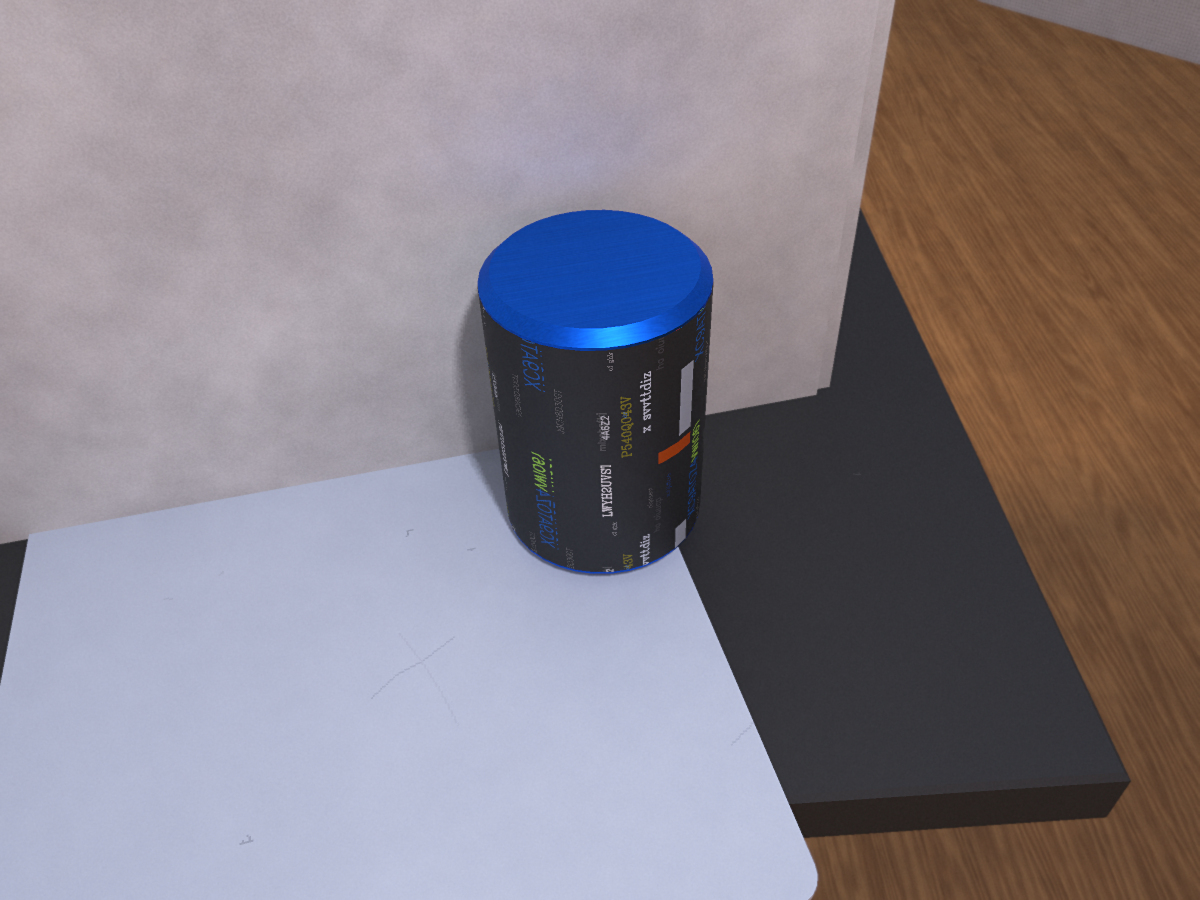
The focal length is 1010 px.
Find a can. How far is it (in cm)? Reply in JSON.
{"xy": [599, 385], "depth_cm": 30.0}
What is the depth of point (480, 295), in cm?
31.0
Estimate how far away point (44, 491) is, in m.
0.376
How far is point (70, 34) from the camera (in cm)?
27.5
